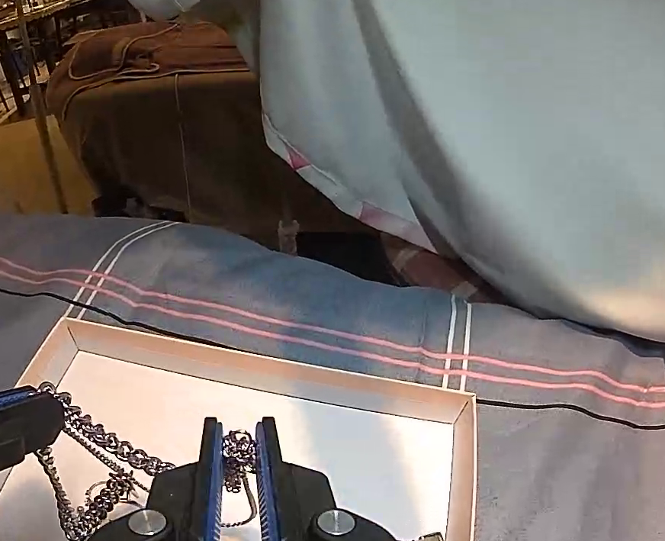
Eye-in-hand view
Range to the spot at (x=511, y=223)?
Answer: 36.0cm
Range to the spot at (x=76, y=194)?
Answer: 113.1cm
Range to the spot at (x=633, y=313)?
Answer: 33.8cm
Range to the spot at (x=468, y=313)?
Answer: 38.0cm
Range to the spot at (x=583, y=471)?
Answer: 27.4cm
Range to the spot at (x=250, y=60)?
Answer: 52.2cm
